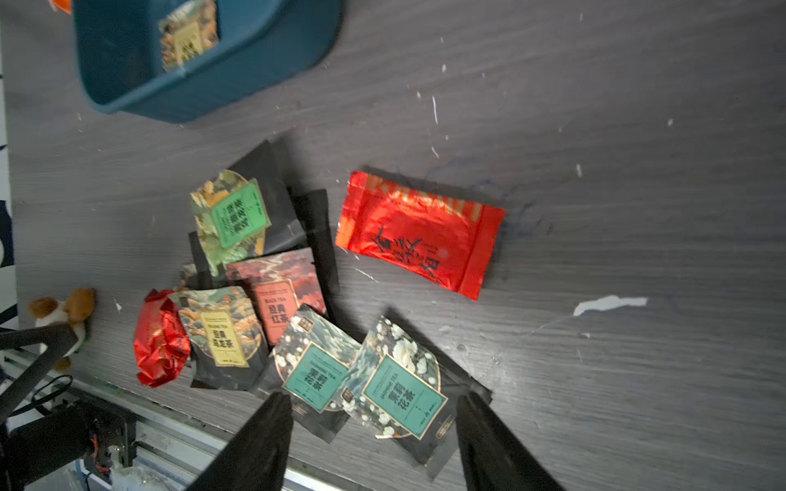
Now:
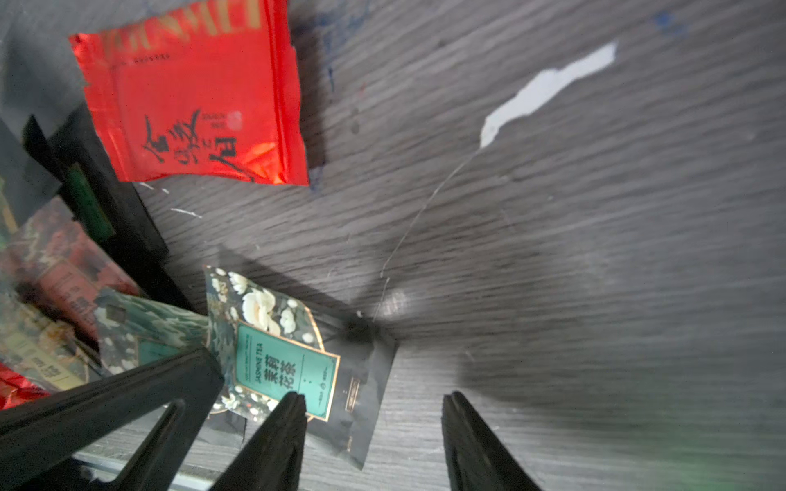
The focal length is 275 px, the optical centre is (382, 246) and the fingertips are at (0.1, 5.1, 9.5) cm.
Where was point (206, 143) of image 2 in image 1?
[419, 257]
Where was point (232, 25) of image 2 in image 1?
[461, 214]
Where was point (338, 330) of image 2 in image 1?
[453, 381]
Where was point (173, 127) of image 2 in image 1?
[398, 239]
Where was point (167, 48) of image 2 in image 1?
[416, 205]
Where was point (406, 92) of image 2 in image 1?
[540, 274]
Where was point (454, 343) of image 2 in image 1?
[528, 412]
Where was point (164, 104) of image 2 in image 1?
[398, 227]
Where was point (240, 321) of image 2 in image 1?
[387, 355]
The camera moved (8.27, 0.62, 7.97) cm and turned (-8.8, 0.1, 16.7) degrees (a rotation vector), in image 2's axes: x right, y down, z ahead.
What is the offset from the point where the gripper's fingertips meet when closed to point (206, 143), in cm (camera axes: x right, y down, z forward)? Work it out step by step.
Same point in image 1: (419, 257)
Lens distortion: small
Corrected for the turn = (419, 257) rotated by (8.8, -0.1, -16.7) degrees = (414, 204)
Parallax in x = 414 - 206 = 208 px
Pixels from centre = 414 - 382 = 32 px
Depth = (focal length * move right - pixels from centre * move ahead) / parallax = (275 * 8.27 - 32 * 7.97) / 208 = (2274.25 - 255.04) / 208 = 2019.21 / 208 = 9.7 cm
Right of the camera ≈ -6.2 cm
Down from the camera ≈ -3.4 cm
Offset = (right, down, depth) - fingertips = (-6.2, -3.4, 9.7) - (0.1, 5.1, 9.5) = (-6.3, -8.5, 0.2) cm
Would the fingertips close on that exact spot? no
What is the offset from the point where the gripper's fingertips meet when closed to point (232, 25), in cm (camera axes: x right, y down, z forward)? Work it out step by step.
Same point in image 1: (461, 214)
Lens distortion: small
Corrected for the turn = (461, 214) rotated by (8.8, -0.1, -16.7) degrees = (444, 148)
Parallax in x = 444 - 232 = 212 px
Pixels from centre = 444 - 382 = 62 px
Depth = (focal length * move right - pixels from centre * move ahead) / parallax = (275 * 8.27 - 62 * 7.97) / 212 = (2274.25 - 494.14) / 212 = 1780.11 / 212 = 8.4 cm
Right of the camera ≈ -4.6 cm
Down from the camera ≈ -6.3 cm
Offset = (right, down, depth) - fingertips = (-4.6, -6.3, 8.4) - (0.1, 5.1, 9.5) = (-4.7, -11.4, -1.1) cm
Would the fingertips close on that exact spot? no
